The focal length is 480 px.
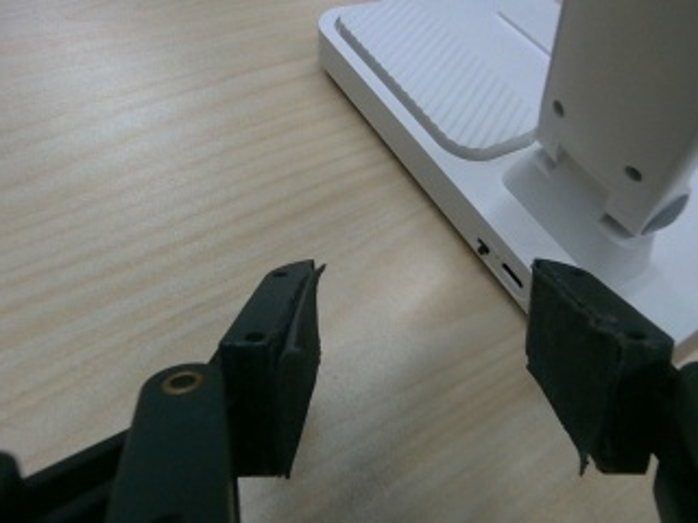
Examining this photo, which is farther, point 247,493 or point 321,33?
point 321,33

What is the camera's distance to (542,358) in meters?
0.089

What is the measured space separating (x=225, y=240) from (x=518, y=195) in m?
0.089

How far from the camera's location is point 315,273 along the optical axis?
0.098 m

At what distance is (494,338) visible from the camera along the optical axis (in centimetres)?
13.2

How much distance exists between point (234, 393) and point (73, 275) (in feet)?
0.294

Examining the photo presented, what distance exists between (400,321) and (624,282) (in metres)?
0.063

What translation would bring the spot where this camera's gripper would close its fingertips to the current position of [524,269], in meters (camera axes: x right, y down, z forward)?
(0.029, -0.005, 0.013)

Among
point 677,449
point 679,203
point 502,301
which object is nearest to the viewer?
point 677,449

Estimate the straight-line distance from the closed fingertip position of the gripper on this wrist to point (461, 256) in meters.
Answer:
0.040

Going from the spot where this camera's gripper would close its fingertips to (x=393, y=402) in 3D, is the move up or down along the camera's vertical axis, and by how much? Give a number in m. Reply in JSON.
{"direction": "down", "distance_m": 0.028}

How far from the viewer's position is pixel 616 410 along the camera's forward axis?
0.067 metres

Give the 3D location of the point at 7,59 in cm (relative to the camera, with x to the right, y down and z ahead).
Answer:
(-12.7, -7.5, 18.7)

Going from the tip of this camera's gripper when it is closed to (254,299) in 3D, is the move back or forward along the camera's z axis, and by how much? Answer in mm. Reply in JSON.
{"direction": "back", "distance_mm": 28}

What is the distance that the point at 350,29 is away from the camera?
0.176 metres

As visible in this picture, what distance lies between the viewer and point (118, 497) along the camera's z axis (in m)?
0.051

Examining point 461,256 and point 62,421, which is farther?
point 461,256

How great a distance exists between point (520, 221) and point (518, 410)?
0.053m

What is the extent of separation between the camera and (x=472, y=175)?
14.3 cm

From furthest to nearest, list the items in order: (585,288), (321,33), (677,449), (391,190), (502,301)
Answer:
(321,33)
(391,190)
(502,301)
(585,288)
(677,449)

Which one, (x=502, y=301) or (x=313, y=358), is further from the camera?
(x=502, y=301)

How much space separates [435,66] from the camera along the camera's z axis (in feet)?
0.546

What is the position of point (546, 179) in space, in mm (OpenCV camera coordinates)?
(56, -23, 129)

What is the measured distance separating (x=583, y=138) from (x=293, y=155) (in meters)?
0.097

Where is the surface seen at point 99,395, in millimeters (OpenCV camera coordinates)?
(-60, 32, 119)

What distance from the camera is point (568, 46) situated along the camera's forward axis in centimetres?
9.3

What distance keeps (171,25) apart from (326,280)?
0.470ft
